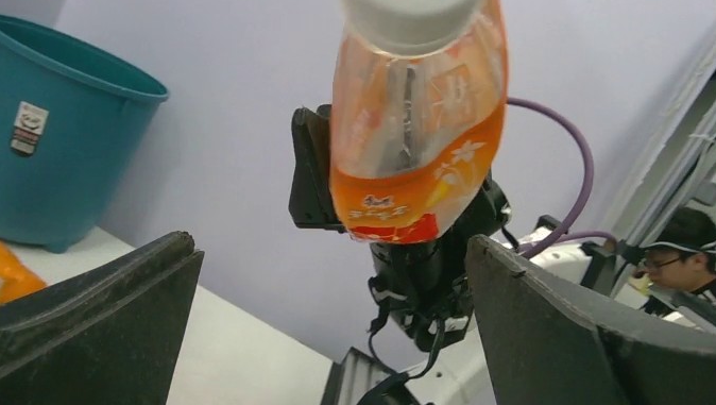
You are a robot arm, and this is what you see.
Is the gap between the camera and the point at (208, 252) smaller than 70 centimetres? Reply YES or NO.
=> NO
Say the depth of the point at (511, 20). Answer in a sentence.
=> The distance from the camera to the point at (511, 20) is 78.3 centimetres.
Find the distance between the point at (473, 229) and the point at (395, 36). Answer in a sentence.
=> The Euclidean distance from the point at (473, 229) to the point at (395, 36) measures 28.3 centimetres.
